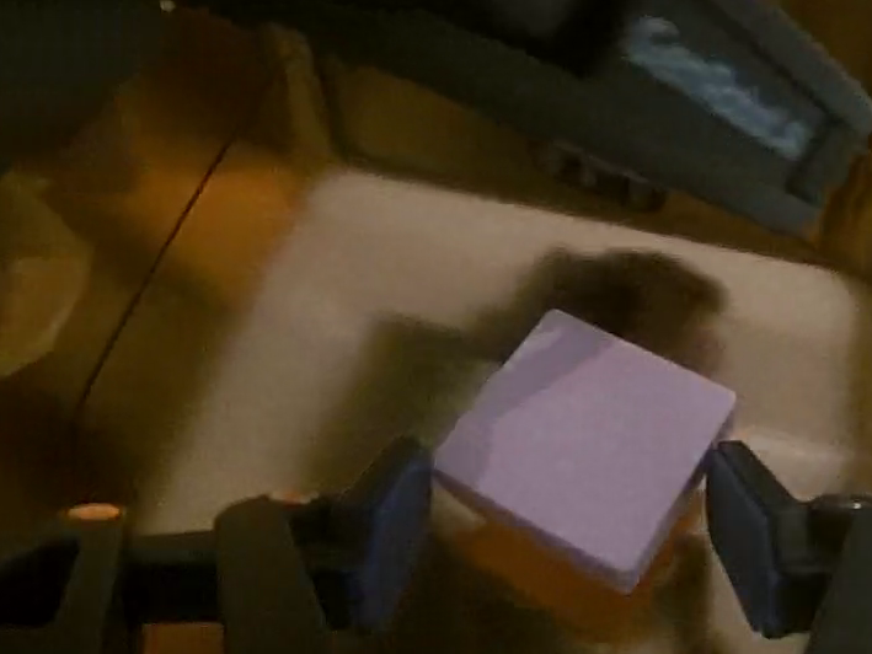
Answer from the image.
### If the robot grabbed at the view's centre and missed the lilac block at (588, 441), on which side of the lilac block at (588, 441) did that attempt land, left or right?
left

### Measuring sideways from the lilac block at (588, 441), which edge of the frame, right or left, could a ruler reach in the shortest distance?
right

